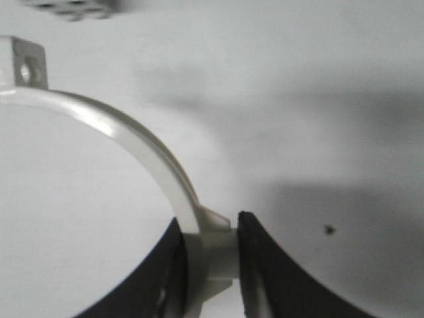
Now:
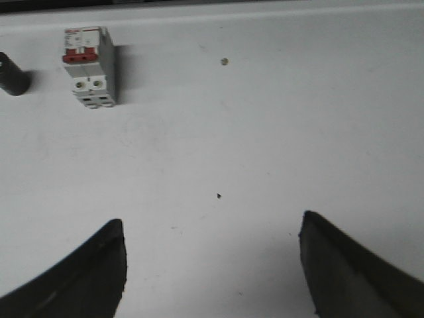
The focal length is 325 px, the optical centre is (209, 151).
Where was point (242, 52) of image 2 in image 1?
out of view
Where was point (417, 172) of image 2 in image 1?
out of view
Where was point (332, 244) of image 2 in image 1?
on the gripper
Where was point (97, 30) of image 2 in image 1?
out of view
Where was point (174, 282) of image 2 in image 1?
out of view
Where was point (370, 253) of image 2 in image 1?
on the gripper
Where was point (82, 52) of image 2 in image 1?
out of view
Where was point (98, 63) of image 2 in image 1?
out of view
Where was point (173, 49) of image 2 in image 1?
out of view
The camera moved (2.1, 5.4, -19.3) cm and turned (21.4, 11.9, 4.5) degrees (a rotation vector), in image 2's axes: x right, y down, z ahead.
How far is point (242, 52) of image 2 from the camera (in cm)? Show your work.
Match in image 1: out of view, so can't triangulate
Depth: about 40.5 cm
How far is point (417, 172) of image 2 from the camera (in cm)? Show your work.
Match in image 1: out of view, so can't triangulate
Depth: about 36.7 cm
